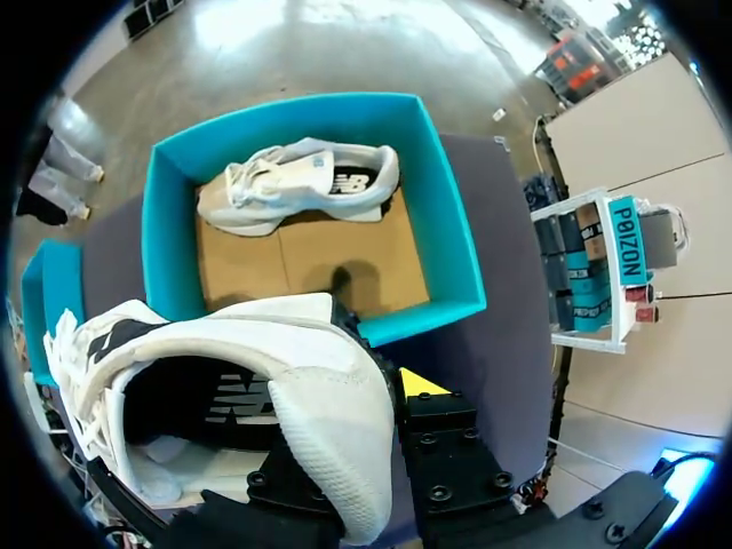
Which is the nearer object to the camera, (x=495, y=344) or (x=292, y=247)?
(x=292, y=247)

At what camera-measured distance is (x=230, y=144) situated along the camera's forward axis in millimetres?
242

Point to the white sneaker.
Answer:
[309, 378]

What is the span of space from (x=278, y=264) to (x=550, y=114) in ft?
10.527

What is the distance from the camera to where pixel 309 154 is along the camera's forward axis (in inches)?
10.34

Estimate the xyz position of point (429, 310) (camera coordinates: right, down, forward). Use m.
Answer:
(0.060, 0.038, 0.303)

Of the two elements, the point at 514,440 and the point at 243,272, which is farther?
the point at 514,440

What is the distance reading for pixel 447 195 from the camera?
0.271m

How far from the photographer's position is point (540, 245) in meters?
1.206

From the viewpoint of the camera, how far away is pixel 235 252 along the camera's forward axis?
1.031 ft

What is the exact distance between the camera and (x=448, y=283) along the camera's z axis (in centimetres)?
31.9

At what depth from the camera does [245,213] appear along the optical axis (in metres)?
0.265

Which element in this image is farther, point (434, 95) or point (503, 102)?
point (503, 102)

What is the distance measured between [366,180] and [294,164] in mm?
108

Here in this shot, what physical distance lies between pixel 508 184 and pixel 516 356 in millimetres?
380

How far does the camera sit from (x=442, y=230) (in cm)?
30.4

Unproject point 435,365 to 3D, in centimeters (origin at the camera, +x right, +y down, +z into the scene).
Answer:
(9.1, 14.4, 38.8)

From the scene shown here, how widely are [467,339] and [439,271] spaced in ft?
0.511
